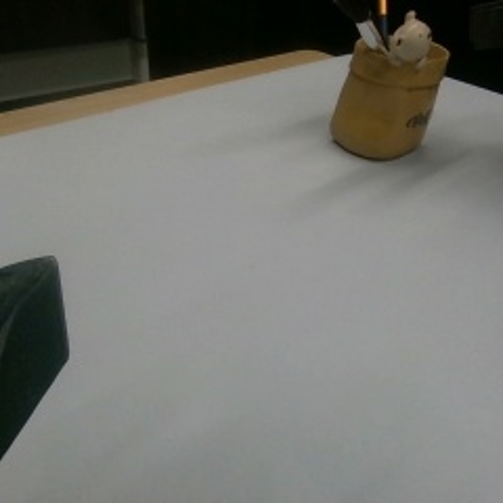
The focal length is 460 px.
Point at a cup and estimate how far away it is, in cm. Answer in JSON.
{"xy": [390, 91], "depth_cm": 33.3}
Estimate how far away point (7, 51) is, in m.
1.513
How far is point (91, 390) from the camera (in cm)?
19.0
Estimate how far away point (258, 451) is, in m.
0.174
